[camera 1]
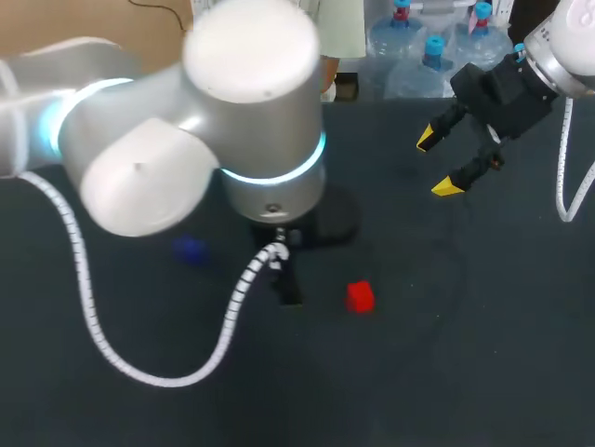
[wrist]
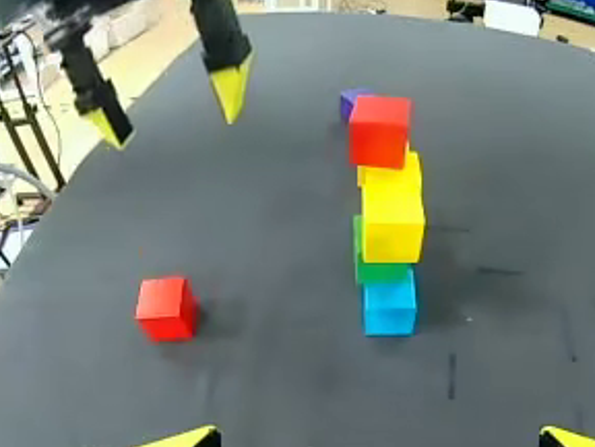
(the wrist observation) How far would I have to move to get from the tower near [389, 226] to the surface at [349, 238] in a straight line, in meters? approximately 0.110 m
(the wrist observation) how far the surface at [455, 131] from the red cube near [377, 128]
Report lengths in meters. approximately 0.226 m
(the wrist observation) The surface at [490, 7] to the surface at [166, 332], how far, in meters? approximately 2.435 m
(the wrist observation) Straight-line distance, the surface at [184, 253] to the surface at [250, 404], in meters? approximately 0.135 m
